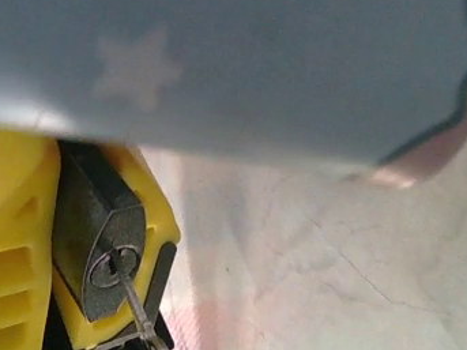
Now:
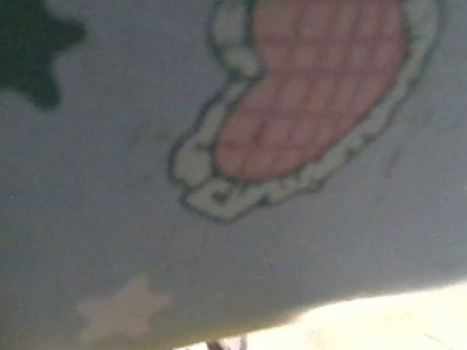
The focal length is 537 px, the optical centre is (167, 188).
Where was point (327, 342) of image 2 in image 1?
out of view
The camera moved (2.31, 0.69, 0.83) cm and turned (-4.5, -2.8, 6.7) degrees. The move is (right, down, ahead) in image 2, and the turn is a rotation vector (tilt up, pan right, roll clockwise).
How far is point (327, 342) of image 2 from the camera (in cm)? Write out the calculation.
In image 1: out of view, so can't triangulate
Depth ~ 21.7 cm
